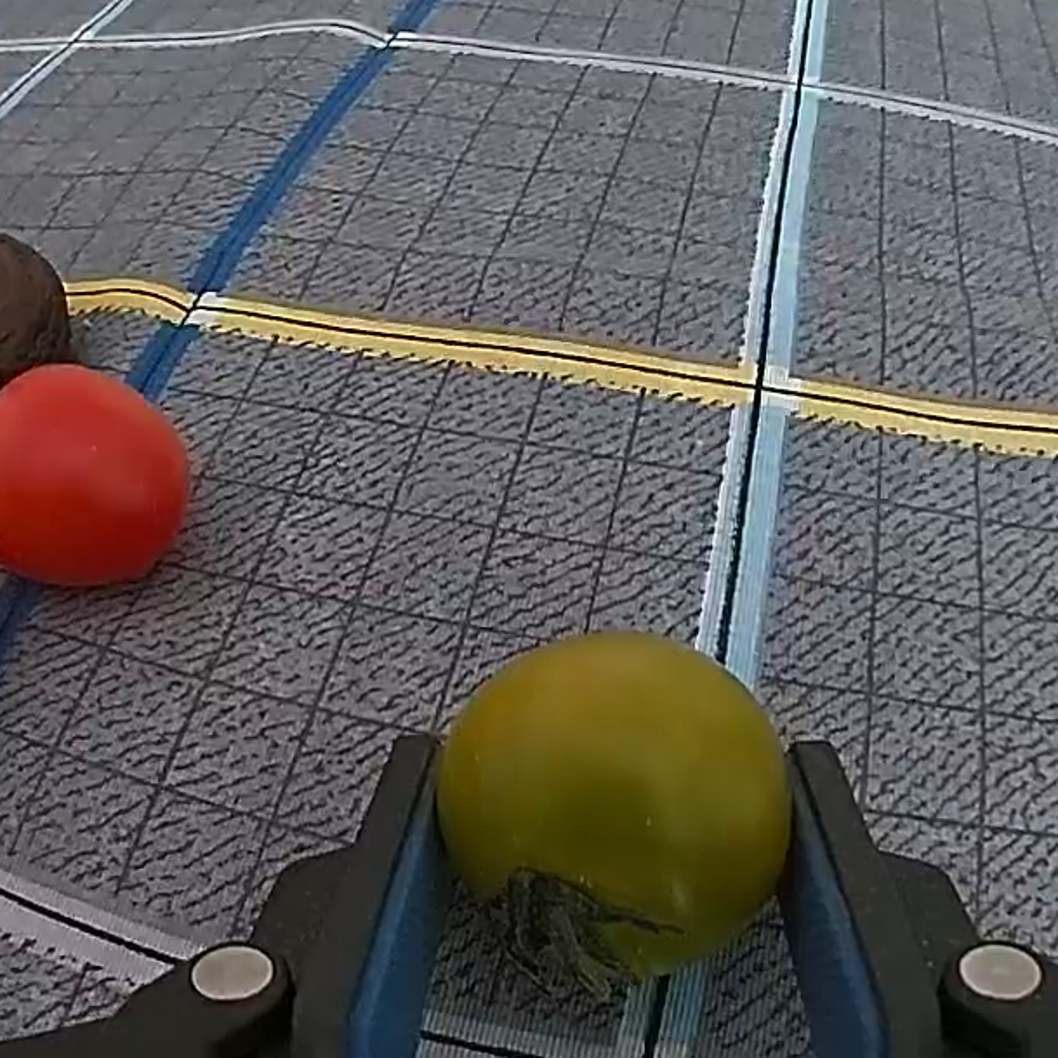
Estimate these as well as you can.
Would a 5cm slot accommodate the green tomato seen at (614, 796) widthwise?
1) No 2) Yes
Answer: 2) Yes
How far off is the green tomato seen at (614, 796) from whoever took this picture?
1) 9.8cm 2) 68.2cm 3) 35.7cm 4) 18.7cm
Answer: 1) 9.8cm
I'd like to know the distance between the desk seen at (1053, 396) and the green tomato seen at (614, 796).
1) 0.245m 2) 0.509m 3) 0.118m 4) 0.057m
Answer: 3) 0.118m
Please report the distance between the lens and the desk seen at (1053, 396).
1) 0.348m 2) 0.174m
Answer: 2) 0.174m
